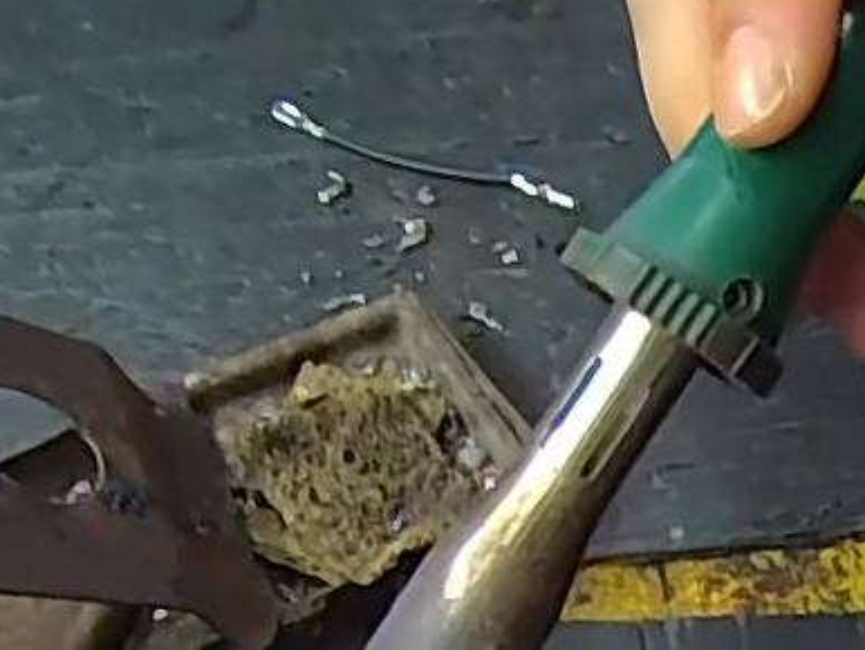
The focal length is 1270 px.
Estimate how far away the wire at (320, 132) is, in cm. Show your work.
Edge pixels: (270, 112), (579, 207)
True span ≈ 9.6 cm
Span in the image = √((579 − 270)² + (207 − 112)²) = 323 px
Depth = focal length × true span / span in the image = 1270 × 9.6 / 323 = 37.7 cm
